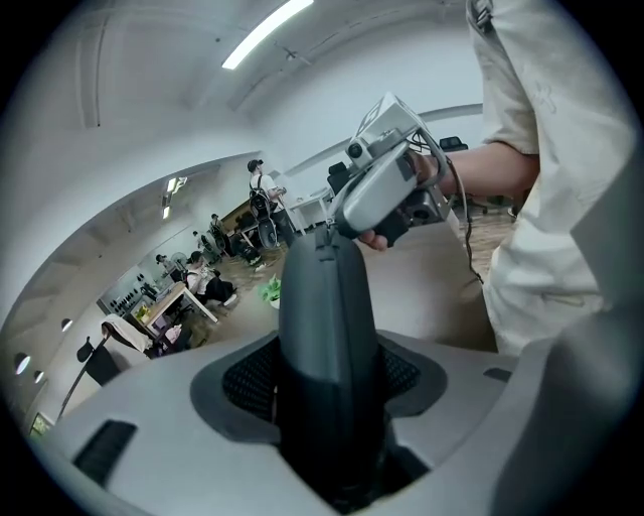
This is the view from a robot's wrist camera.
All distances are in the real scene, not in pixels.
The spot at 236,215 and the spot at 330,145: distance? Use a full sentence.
The distance of the spot at 236,215 from the spot at 330,145 is about 3750 mm.
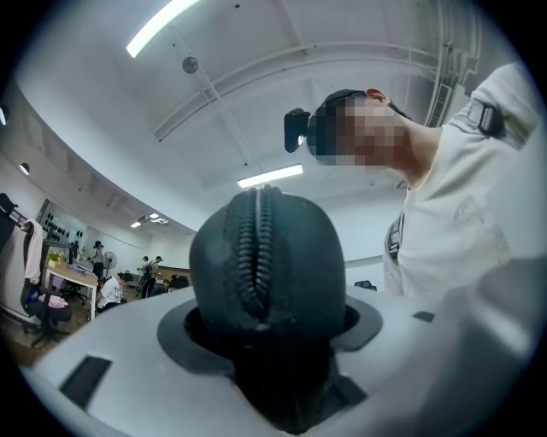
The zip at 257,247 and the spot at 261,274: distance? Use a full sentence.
The distance of the zip at 257,247 from the spot at 261,274 is about 16 mm.
